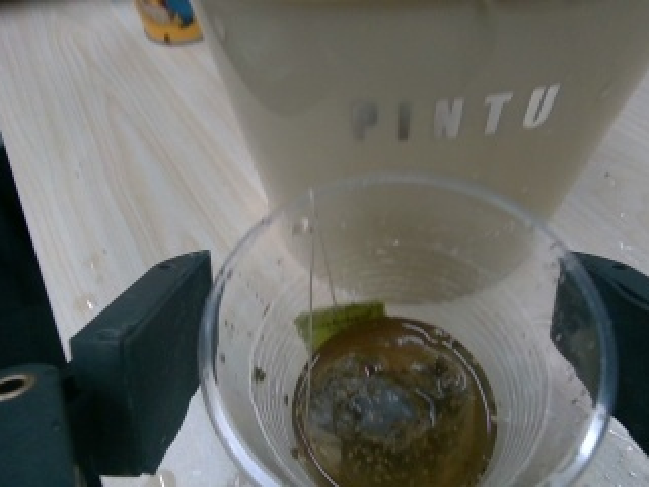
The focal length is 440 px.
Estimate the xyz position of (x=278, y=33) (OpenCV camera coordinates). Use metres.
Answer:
(-0.010, -0.044, 0.093)

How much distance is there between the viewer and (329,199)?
101 mm

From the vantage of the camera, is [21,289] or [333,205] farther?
[21,289]

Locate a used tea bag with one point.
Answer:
(392, 404)

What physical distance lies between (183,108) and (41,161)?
0.086m

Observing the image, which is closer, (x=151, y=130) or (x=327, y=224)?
(x=327, y=224)

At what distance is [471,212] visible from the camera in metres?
0.098

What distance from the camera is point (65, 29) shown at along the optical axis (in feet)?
1.178

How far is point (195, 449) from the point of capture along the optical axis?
15.6 cm

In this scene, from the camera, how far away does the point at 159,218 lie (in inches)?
8.85

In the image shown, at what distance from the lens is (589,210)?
0.202 metres

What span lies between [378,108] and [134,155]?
0.195m

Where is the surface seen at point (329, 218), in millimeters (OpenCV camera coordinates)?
(1, -6, 102)

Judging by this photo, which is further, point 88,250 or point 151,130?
point 151,130

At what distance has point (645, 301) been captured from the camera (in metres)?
0.071

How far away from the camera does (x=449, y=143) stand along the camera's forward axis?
0.368ft

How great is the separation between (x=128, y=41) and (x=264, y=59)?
0.294 metres

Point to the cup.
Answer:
(402, 343)

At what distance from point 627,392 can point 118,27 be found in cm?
40.4
